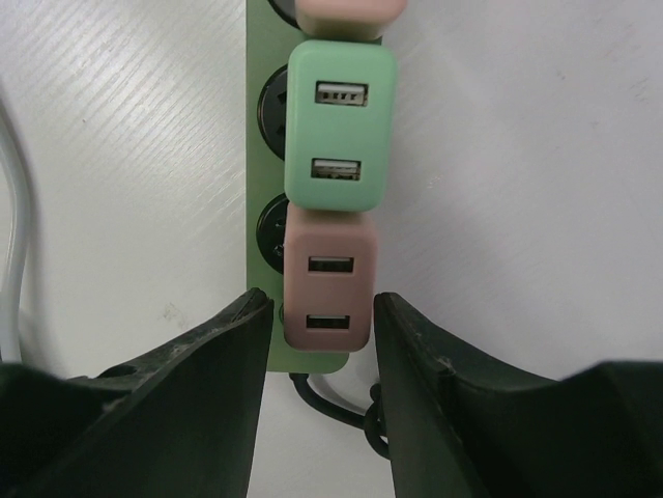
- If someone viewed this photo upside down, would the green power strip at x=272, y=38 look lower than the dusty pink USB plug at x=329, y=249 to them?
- Yes.
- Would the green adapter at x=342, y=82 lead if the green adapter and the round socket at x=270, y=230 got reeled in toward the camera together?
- Yes.
